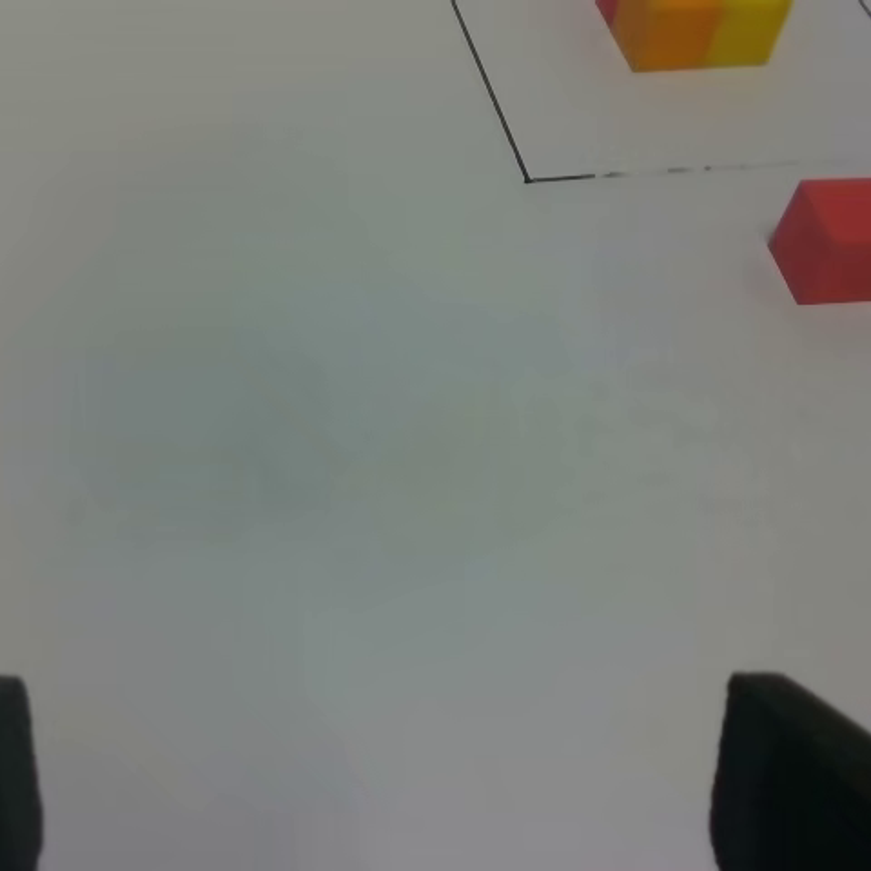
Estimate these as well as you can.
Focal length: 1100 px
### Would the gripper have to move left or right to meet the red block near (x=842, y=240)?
The red block near (x=842, y=240) lies to the gripper's right.

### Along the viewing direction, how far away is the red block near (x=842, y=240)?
Judging by eye, the red block near (x=842, y=240) is 47 centimetres from the camera.

